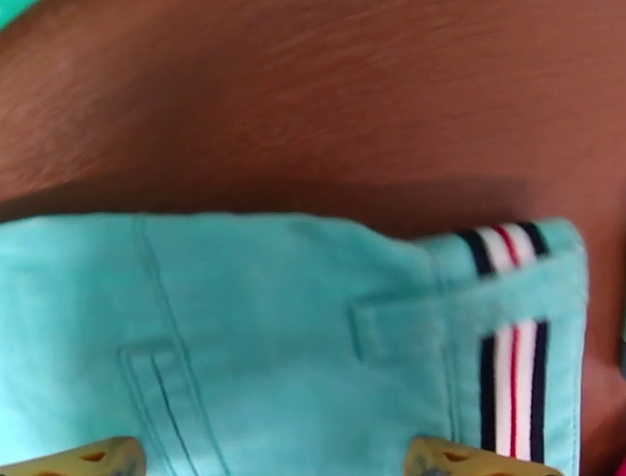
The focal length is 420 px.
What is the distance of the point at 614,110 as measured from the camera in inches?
3.64

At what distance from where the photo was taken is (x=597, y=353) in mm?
100

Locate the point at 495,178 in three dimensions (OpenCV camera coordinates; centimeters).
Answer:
(4.4, -1.4, 9.3)

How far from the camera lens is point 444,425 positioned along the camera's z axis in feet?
0.289

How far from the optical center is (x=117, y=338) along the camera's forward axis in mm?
87

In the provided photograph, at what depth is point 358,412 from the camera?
90 mm

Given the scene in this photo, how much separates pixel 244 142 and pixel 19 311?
0.235ft

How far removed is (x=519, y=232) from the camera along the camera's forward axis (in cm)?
8.7

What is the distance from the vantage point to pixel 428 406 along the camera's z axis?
8.8cm

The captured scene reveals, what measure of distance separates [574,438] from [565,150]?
0.082 m

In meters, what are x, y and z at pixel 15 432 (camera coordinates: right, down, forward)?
(-0.084, 0.056, 0.085)

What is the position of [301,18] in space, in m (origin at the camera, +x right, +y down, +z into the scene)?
(-0.002, -0.051, 0.086)

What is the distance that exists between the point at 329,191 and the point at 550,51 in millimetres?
74

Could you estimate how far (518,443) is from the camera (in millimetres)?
89

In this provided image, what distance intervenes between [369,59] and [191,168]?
4.7 centimetres

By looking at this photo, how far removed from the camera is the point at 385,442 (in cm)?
9.0

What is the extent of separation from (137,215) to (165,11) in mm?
50

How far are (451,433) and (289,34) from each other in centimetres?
10.1
